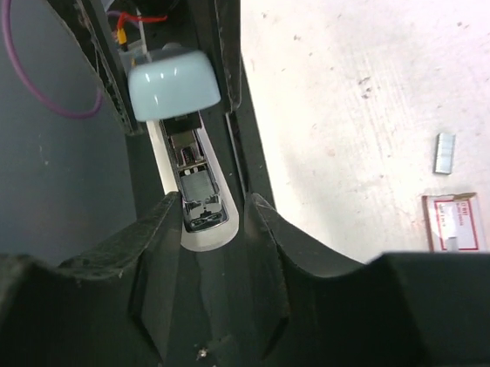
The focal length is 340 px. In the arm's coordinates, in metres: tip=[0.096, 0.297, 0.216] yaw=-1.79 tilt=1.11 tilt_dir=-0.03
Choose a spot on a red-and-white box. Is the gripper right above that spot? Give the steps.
Red-and-white box: pixel (452, 214)
Where the gripper would land: (212, 199)
Offset right in the picture: about 0.138 m
Offset up in the picture: about -0.001 m
Picture right, in the arm's axes = (cos(yaw), sin(yaw)) = (cos(-1.79), sin(-1.79)) = (-0.217, -0.976)
Picture up, in the arm's axes = (-sin(yaw), cos(yaw)) = (0.976, -0.217)
Move = offset right * picture right + offset up * picture up = 0.138 * (-0.217, -0.976) + (-0.001) * (0.976, -0.217) = (-0.031, -0.134) m
Target = tip + move = (0.096, 0.297) + (-0.031, -0.134) = (0.065, 0.163) m
Length of the move = sqrt((-0.031)^2 + (-0.134)^2) = 0.138 m
Lined up (within 0.02 m)? 0.138 >= 0.02, so no
